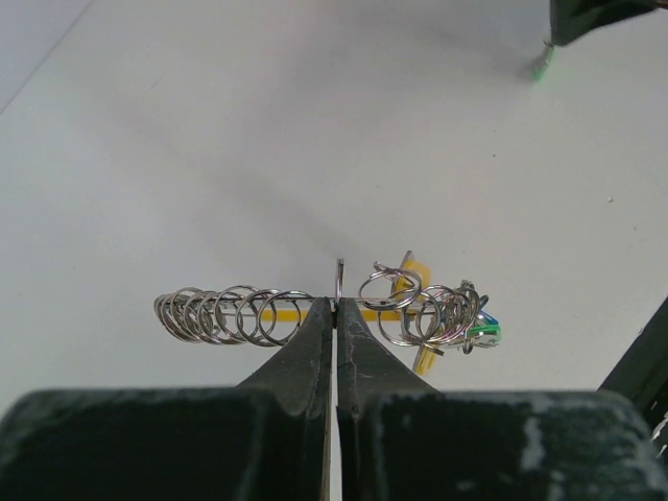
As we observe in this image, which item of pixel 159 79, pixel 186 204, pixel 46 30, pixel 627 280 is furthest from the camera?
pixel 46 30

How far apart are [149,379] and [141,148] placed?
9.67 inches

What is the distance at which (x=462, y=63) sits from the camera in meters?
0.410

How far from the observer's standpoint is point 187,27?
20.48 inches

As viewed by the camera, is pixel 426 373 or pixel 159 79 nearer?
pixel 426 373

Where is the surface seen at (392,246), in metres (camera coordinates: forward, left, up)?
(0.385, -0.051, 0.003)

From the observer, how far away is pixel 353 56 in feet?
1.461

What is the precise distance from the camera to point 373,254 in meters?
0.389

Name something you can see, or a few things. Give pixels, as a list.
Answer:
- keyring [219, 316]
- yellow band [411, 273]

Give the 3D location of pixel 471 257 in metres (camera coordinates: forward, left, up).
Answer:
(0.364, -0.112, -0.005)

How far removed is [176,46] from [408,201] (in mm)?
336

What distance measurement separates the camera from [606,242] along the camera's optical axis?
1.105ft

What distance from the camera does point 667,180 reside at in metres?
0.336

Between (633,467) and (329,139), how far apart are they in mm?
418

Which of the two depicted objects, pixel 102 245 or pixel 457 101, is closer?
pixel 457 101

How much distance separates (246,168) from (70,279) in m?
0.224

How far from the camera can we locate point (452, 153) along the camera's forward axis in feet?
1.281

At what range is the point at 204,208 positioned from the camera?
0.451 meters
